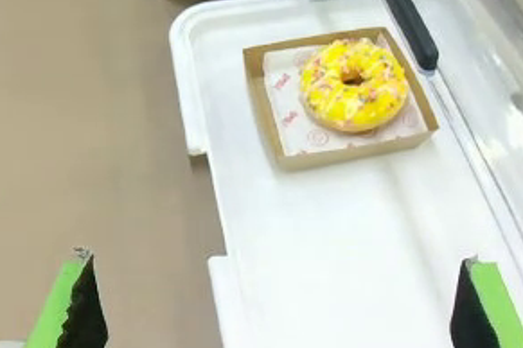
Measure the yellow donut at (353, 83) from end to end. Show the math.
Physical size ≈ 9.4 cm
Opposite edges: (301, 85), (407, 85)
Size in pixels = 407 - 301 = 106 px
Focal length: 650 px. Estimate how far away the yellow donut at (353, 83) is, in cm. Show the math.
Distance from the camera = focal length × physical size / size in pixels = 650 × 9.4 / 106 = 57.6 cm
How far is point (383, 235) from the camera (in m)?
0.488
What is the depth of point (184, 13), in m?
0.637
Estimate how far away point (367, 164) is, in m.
0.537
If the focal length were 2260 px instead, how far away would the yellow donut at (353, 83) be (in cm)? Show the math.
Distance from the camera = focal length × physical size / size in pixels = 2260 × 9.4 / 106 = 200.4 cm
